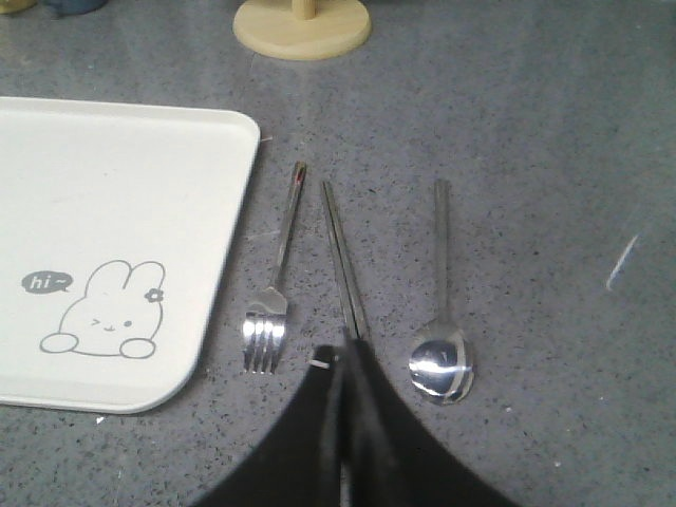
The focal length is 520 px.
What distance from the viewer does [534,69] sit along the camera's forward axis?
514mm

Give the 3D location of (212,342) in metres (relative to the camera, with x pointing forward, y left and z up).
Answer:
(0.309, 0.072, -0.060)

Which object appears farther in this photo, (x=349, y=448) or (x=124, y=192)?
(x=124, y=192)

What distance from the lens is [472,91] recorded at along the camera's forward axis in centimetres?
48.7

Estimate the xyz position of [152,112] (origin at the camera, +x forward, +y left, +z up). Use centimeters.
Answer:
(44.2, 15.4, 10.9)

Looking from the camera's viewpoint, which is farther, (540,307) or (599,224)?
(599,224)

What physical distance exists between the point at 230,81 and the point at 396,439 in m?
0.466

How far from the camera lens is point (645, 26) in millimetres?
576

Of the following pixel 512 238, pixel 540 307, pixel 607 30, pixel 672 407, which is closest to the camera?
pixel 672 407

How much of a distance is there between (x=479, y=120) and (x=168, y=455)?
0.356 metres

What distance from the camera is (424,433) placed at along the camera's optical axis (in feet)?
0.256

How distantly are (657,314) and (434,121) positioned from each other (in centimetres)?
22.8

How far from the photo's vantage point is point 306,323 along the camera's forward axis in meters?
0.318

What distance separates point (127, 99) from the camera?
47.0cm

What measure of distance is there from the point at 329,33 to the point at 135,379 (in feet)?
1.288

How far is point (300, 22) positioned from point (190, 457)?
1.454 ft

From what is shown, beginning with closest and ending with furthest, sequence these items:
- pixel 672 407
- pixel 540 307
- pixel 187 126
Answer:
pixel 672 407, pixel 540 307, pixel 187 126

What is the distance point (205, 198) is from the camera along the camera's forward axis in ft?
1.267

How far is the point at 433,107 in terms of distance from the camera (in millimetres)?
470

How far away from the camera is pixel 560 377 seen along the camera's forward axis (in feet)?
0.976

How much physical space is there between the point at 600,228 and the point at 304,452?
360 mm

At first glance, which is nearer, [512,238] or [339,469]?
[339,469]

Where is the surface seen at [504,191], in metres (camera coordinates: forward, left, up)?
(0.398, -0.129, 0.038)
